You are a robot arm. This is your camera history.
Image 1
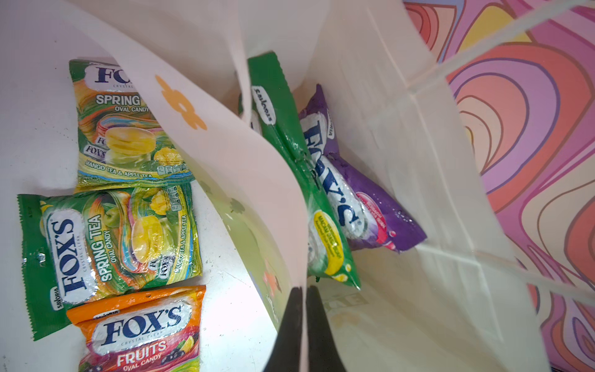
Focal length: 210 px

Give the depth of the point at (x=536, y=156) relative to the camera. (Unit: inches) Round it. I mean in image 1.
Looks like 14 in.
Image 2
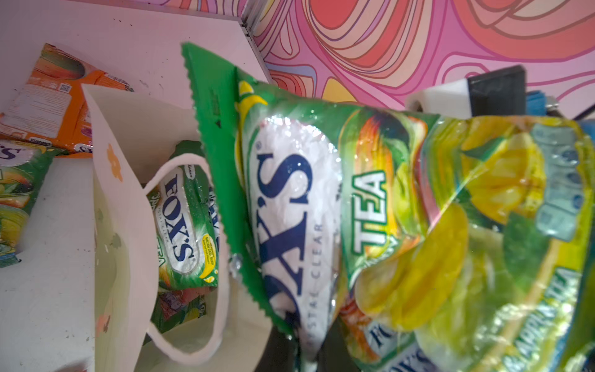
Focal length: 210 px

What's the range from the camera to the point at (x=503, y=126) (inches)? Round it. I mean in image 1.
Looks like 15 in.
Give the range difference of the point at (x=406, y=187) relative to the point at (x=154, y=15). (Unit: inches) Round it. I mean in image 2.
Approximately -15 in.
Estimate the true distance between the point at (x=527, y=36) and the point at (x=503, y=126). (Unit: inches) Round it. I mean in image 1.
It's about 5 in.
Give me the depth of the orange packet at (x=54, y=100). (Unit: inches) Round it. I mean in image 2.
Close to 11 in.
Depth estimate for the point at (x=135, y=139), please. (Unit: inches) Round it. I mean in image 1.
10 in or so.
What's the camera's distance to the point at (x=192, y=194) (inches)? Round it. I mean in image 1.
Somewhere near 12 in.
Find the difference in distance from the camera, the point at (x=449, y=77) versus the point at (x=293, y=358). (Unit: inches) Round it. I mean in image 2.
12 in more distance.
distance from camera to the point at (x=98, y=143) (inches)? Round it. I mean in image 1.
9 in.
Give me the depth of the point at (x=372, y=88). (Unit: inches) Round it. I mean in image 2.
Depth: 19 in.
